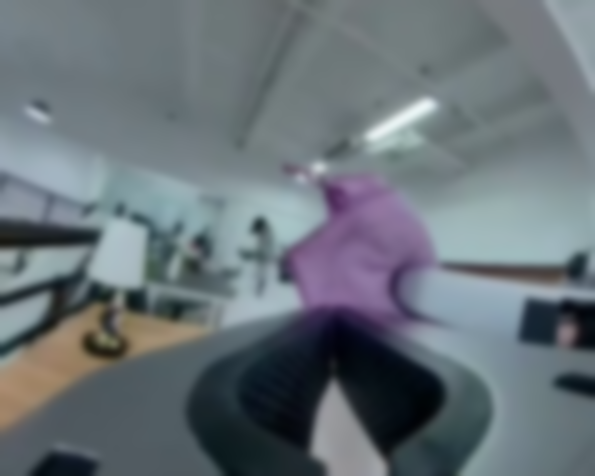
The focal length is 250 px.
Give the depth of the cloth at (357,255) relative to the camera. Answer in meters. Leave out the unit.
0.14

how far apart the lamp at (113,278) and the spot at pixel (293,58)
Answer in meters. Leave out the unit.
3.02

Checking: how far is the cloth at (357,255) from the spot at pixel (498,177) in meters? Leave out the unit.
3.78

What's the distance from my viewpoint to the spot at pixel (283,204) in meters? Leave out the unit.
6.52

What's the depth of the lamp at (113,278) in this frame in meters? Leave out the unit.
0.61

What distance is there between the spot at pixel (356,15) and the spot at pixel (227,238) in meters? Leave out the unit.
5.55

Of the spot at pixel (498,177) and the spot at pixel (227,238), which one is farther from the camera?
spot at pixel (227,238)

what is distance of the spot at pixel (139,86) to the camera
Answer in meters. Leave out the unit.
4.26

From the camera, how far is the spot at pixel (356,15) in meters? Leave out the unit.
1.85

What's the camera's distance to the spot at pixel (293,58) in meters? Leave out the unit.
2.54

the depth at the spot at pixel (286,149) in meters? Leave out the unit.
5.67

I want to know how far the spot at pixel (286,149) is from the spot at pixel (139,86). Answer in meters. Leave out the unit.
3.57

